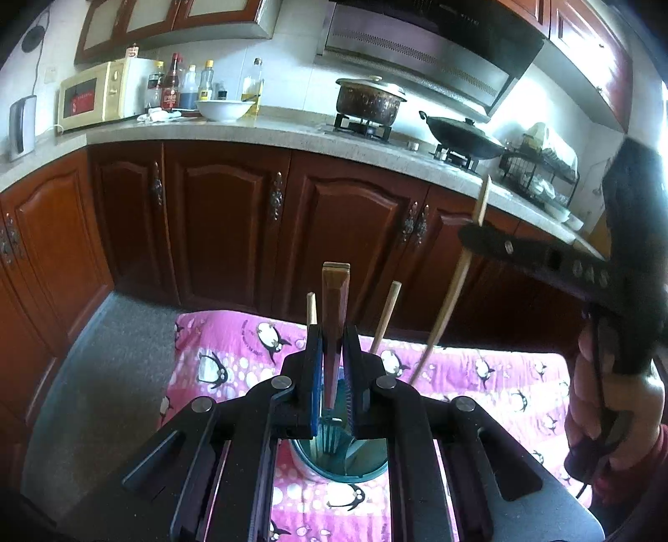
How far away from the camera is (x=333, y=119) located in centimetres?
98.5

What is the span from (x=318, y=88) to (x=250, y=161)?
627mm

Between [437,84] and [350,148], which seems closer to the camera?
[350,148]

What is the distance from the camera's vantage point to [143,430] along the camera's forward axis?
56.1cm

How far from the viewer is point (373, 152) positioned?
0.601 m

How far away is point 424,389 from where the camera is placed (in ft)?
1.232

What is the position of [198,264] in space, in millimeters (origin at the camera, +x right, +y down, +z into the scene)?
(-468, -30, 826)

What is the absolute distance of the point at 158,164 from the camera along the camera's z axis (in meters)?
0.597

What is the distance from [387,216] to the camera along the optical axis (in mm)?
728

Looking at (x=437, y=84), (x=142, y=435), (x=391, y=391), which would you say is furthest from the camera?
(x=437, y=84)

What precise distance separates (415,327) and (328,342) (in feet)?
3.233

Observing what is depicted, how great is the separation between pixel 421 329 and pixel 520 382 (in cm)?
63.0

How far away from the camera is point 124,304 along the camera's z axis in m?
0.907

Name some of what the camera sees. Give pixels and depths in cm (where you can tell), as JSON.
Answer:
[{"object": "teal utensil cup", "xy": [340, 463], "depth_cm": 21.0}, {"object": "pink penguin-print cloth", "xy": [479, 375], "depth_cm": 38.8}, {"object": "white bowl", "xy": [223, 109], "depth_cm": 56.9}, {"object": "wok", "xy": [464, 136], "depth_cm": 72.7}, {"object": "grey counter", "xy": [267, 129], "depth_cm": 56.1}, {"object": "microwave", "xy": [92, 96]}]

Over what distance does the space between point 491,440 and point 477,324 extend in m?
1.164

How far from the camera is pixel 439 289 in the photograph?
0.890 meters

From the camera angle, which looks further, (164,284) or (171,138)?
(164,284)

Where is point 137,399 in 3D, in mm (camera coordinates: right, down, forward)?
(-679, 446, 633)
